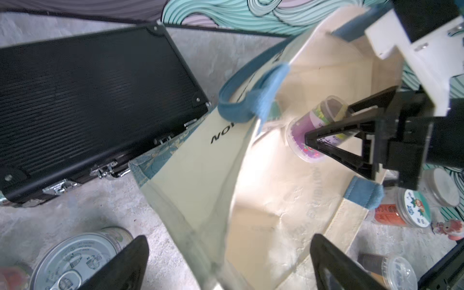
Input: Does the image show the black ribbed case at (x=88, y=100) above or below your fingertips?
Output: above
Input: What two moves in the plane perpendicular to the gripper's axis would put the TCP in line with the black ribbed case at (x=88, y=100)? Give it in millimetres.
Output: left 206 millimetres and up 39 millimetres
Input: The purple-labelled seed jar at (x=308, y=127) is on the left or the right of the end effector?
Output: right
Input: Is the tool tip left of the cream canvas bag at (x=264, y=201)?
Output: yes
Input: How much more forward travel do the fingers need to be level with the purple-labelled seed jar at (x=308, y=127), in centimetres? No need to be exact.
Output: 15 centimetres
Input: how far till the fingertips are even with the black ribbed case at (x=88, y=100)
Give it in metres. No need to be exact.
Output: 0.18 metres
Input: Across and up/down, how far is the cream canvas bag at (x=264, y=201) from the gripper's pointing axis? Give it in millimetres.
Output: right 66 millimetres and down 137 millimetres
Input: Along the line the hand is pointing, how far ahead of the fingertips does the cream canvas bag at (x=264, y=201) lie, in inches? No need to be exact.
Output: 7 inches
